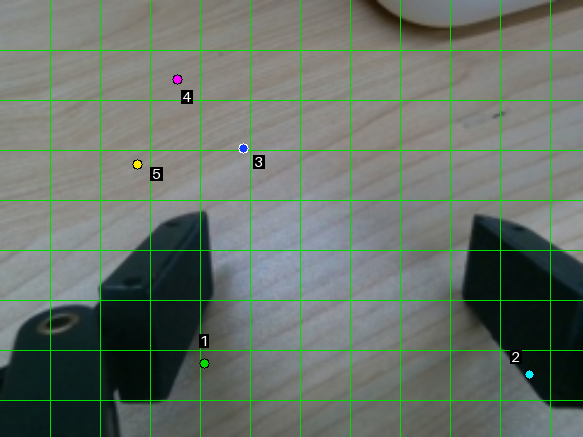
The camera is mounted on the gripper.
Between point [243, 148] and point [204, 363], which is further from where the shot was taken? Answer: point [243, 148]
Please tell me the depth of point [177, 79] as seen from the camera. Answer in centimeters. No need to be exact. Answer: 15 centimetres
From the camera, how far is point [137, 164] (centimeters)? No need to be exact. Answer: 13 centimetres
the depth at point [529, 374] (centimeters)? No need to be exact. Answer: 7 centimetres
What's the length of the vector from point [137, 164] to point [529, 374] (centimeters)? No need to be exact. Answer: 12 centimetres
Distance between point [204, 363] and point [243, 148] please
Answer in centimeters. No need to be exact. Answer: 7 centimetres
